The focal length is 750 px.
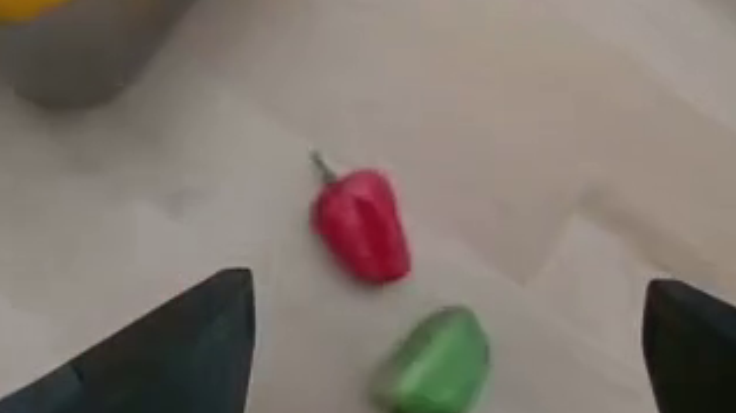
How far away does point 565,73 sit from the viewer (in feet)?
0.894

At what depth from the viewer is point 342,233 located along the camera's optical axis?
0.230 meters

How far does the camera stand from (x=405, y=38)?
26.6 centimetres

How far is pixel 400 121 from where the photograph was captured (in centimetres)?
26.0

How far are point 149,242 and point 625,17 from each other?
0.191 m

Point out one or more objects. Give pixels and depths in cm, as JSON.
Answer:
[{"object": "red pepper", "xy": [363, 223], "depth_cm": 23.1}, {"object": "green pepper", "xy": [433, 367], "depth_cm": 22.2}]

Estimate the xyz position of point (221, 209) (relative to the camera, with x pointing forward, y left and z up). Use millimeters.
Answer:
(246, 48, -1)

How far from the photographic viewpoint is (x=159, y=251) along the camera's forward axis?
241 millimetres

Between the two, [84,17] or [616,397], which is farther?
[616,397]

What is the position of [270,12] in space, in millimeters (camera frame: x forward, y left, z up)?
(261, 34, 68)

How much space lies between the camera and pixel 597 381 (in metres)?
0.251

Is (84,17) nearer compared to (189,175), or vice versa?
(84,17)

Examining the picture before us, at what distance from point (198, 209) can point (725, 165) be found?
0.190 meters

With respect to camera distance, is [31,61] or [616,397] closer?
[31,61]

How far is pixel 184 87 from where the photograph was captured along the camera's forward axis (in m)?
0.252

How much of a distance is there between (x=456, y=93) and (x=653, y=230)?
0.085 meters

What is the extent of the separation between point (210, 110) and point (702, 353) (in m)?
0.193

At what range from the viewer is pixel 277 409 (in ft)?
0.775
